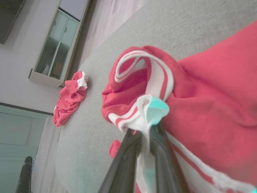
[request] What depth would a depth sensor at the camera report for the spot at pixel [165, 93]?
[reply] 0.10 m
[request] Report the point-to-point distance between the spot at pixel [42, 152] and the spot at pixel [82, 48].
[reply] 1.88 m
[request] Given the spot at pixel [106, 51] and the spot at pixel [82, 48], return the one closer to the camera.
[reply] the spot at pixel [106, 51]
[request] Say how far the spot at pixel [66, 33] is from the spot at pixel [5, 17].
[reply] 0.73 m
